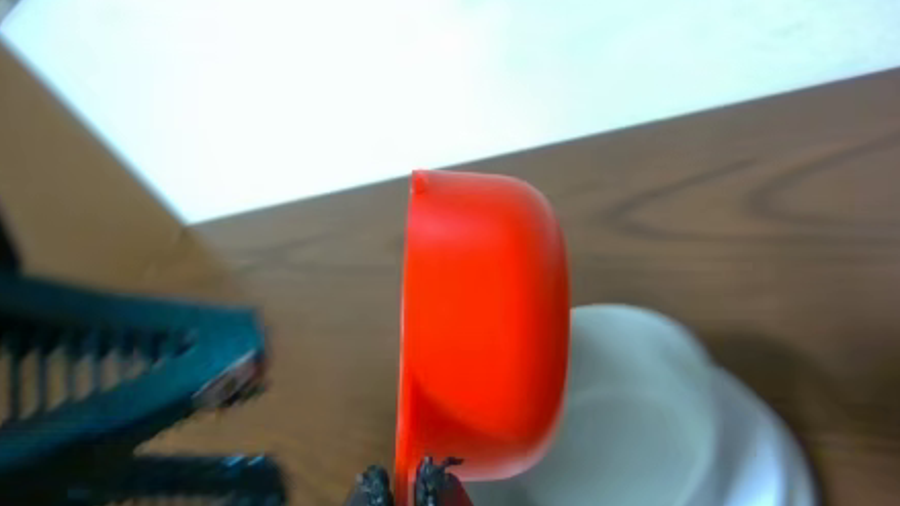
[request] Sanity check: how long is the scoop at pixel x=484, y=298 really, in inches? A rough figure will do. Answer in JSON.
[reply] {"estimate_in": 2}
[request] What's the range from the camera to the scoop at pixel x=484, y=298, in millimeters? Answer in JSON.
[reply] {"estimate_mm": 104}
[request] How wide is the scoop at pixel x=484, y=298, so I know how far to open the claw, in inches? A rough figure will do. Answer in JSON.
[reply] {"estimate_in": 1}
